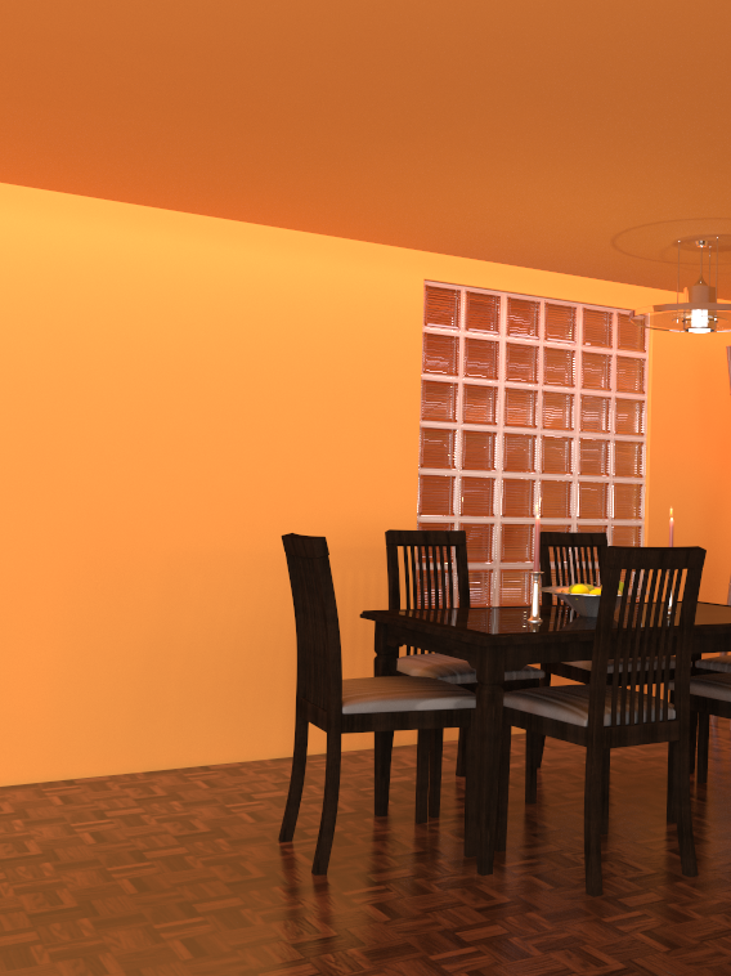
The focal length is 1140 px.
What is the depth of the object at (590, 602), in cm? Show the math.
Endpoints: (546, 591), (625, 590)
Actual size ≈ 23.1 cm
Size in the image = √((625 − 546)² + (591 − 590)²) = 79 px
Depth = focal length × actual size ÷ size in the image = 1140 × 23.1 ÷ 79 = 333.3 cm
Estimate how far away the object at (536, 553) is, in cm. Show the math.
Endpoints: (536, 497), (535, 623)
Actual size ≈ 34.2 cm
Size in the image = √((536 − 535)² + (623 − 497)²) = 126 px
Depth = focal length × actual size ÷ size in the image = 1140 × 34.2 ÷ 126 = 309.4 cm
